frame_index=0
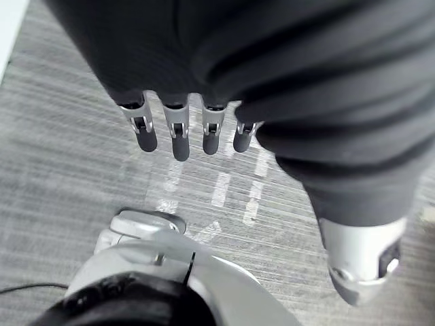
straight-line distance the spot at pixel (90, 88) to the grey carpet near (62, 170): 10 inches
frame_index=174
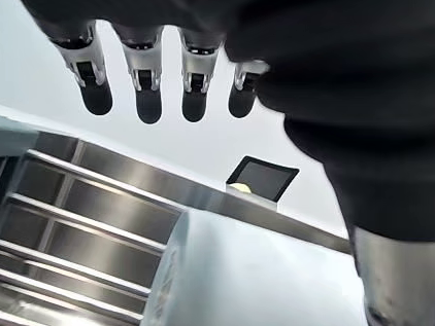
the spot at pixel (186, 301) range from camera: 5 inches
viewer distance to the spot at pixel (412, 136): 2 inches
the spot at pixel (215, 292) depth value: 5 inches
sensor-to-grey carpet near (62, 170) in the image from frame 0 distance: 22 inches
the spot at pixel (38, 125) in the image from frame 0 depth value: 22 inches
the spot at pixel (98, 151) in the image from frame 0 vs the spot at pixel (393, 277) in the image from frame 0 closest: The spot at pixel (98, 151) in the image from frame 0
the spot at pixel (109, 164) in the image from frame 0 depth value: 23 inches
